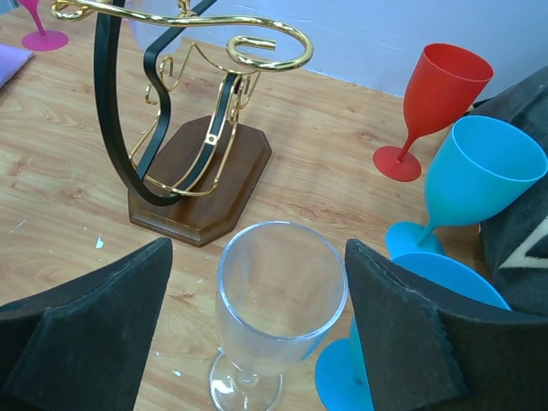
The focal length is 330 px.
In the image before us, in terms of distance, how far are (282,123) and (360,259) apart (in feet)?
1.419

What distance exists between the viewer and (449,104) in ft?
1.248

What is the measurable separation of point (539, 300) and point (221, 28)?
64.2 centimetres

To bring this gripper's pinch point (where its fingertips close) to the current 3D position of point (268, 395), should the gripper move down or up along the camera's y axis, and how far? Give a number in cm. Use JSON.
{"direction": "down", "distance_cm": 14.9}

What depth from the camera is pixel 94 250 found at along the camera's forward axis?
35.8 cm

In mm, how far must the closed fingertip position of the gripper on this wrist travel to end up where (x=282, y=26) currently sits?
115

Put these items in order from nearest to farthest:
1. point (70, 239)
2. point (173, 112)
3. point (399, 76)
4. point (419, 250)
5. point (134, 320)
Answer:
point (134, 320)
point (70, 239)
point (419, 250)
point (173, 112)
point (399, 76)

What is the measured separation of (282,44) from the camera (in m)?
0.628

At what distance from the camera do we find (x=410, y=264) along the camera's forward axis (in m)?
0.207

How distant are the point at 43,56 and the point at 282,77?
42.1cm

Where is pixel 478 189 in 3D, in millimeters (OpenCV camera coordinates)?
(173, -12, 277)

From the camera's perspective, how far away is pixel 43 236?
361mm

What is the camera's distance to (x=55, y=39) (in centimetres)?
60.8

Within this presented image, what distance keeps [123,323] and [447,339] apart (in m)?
0.089

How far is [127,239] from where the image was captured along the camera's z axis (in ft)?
1.216

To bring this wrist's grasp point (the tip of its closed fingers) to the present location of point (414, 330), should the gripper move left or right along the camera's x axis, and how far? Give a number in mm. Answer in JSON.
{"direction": "right", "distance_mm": 41}

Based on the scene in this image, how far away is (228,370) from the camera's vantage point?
0.981ft

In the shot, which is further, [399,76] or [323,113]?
[399,76]

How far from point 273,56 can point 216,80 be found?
0.138 metres

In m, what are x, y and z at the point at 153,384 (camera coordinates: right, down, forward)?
(-0.102, 0.156, 0.286)

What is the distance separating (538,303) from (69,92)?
2.091 ft

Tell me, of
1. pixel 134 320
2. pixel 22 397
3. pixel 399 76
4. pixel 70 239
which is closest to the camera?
pixel 22 397

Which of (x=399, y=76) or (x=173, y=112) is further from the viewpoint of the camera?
(x=399, y=76)

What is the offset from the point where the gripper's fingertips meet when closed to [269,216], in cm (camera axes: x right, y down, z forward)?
(0.4, -0.4, 26.6)

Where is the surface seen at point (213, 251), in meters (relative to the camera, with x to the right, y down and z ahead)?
(-0.065, 0.054, 0.375)

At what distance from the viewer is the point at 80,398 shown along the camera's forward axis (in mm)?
80

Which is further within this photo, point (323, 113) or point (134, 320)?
point (323, 113)
